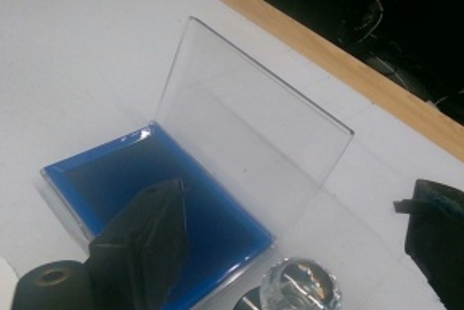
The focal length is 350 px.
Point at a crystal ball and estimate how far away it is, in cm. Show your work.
Pixel: (299, 286)
Edge pixels: (260, 299), (341, 299)
Apparent size = 341 − 260 = 81 px
Actual size ≈ 3.3 cm
Distance from the camera = focal length × actual size ÷ apparent size = 350 × 3.3 ÷ 81 = 14.3 cm
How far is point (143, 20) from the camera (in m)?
0.391
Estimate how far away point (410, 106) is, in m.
0.422
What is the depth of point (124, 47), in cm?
35.2
